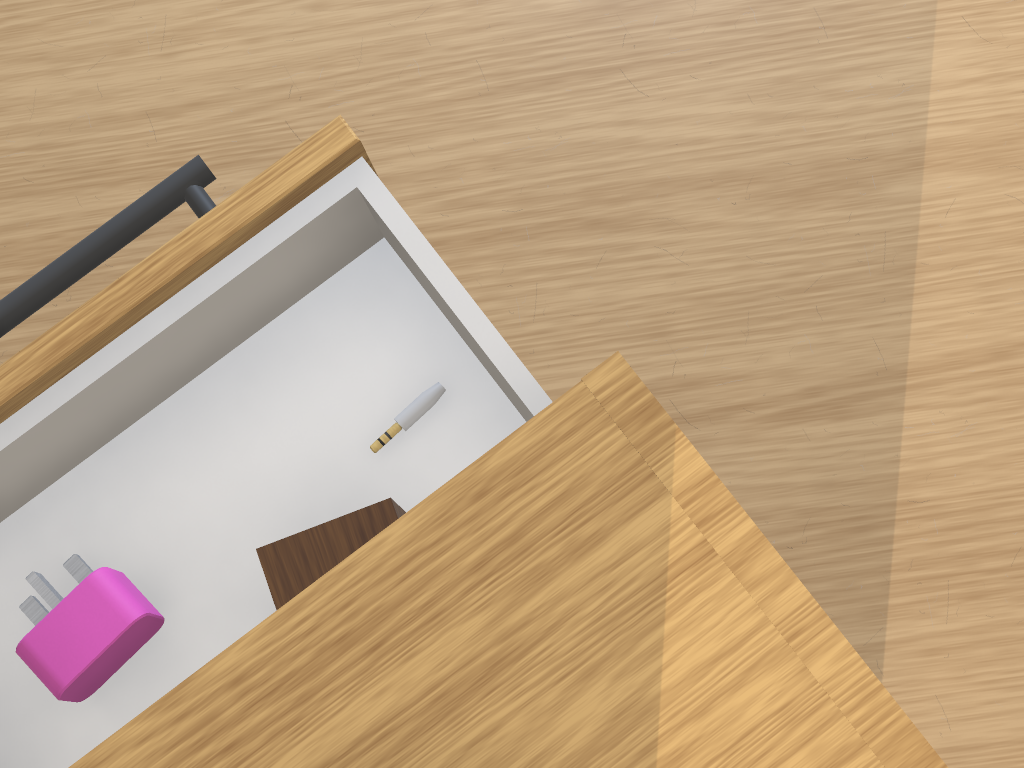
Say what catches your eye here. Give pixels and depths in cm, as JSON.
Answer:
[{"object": "plug", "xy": [85, 629], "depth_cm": 64.8}]

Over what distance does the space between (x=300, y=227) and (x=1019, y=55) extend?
532 millimetres

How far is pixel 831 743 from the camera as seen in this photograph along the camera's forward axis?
22.06 inches

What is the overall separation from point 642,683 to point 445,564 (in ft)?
0.24

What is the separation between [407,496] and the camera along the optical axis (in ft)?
2.24

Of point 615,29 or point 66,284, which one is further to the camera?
point 615,29

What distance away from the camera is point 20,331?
1.03m

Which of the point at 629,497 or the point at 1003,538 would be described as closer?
the point at 629,497

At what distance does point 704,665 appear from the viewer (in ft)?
1.86

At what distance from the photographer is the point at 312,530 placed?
2.090 feet

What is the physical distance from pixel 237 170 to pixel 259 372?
0.37 metres

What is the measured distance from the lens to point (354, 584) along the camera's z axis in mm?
583

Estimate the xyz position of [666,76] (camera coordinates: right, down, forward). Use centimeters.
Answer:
(8.7, -17.3, 103.3)

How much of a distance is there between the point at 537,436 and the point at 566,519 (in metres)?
0.03

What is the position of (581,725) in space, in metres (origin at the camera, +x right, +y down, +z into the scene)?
(0.022, 0.106, 0.568)

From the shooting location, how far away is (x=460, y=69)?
41.11 inches

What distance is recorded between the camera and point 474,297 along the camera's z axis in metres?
1.02

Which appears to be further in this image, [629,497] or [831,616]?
[831,616]
